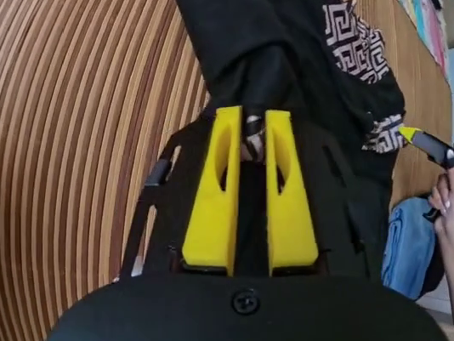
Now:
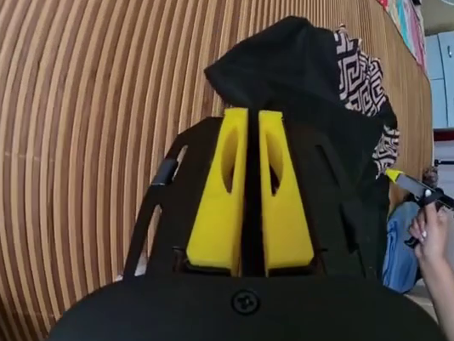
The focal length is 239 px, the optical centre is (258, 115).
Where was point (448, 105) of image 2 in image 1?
out of view
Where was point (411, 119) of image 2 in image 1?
[426, 115]
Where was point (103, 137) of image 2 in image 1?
[79, 4]
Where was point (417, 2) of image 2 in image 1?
[438, 7]
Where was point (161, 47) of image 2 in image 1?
out of view
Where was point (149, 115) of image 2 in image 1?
out of view
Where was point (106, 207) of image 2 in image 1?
[63, 59]
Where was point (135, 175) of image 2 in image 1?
[95, 39]
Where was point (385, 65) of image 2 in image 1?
[392, 45]
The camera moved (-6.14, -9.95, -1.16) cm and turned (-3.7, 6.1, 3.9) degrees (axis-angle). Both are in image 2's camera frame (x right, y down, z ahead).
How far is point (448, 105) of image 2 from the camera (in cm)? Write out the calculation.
Same point in image 1: out of view, so can't triangulate
Depth ≈ 176.7 cm
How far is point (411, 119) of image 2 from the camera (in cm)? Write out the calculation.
Same point in image 1: (426, 115)
Lens distortion: too large to triangulate
Depth ≈ 76.1 cm
